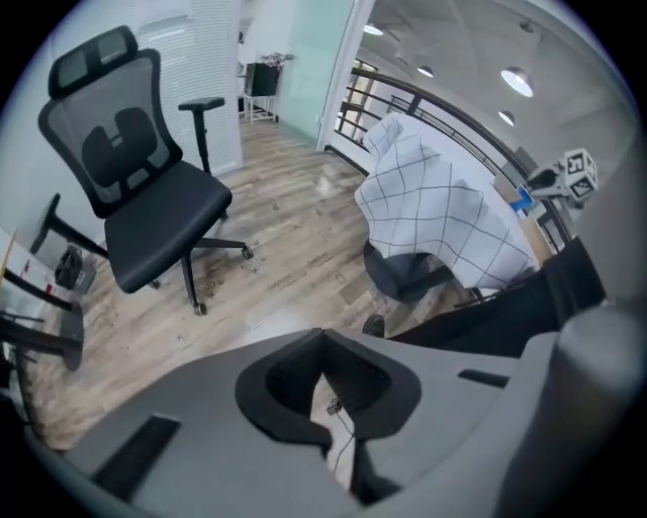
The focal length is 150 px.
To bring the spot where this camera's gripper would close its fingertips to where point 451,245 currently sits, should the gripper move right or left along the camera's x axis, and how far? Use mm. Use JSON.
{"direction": "right", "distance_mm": 272}

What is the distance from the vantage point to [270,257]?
84.7cm

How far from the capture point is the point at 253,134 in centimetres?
160.0

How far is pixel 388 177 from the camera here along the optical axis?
34.9 centimetres

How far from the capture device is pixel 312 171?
1.335 metres

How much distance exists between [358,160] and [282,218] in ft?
3.803

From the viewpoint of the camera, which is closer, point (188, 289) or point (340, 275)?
point (188, 289)

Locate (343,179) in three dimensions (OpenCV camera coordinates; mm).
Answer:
(207, -734, 1358)

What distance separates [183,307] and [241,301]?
332 millimetres

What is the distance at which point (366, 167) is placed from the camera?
1463 mm

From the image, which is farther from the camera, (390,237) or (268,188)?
(268,188)

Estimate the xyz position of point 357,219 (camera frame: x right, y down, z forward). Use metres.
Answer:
(0.275, -0.285, 1.133)

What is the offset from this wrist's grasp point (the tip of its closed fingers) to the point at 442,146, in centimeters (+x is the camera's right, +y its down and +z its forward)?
(23.7, -27.7, 10.9)

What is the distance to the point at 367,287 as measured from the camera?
2.860 ft

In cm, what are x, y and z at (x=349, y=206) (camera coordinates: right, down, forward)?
(22.3, -39.6, 117.9)

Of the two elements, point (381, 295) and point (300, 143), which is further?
point (300, 143)

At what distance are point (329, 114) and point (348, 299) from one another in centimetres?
178.6

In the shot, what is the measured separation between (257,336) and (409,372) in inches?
30.09

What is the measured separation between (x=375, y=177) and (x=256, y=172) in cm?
121.6

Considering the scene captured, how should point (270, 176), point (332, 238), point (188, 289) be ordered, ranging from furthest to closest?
point (270, 176)
point (332, 238)
point (188, 289)

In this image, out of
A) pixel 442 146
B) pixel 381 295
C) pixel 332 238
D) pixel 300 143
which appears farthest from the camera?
pixel 300 143

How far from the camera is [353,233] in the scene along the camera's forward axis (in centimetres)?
105.5

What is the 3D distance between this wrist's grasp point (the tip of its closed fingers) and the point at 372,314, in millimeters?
794

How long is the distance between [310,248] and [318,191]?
560 millimetres

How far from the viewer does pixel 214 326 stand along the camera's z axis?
0.615 m

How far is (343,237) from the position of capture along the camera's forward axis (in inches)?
40.04

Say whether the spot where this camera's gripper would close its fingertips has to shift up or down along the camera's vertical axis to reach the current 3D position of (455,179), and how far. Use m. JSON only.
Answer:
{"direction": "up", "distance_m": 0.195}
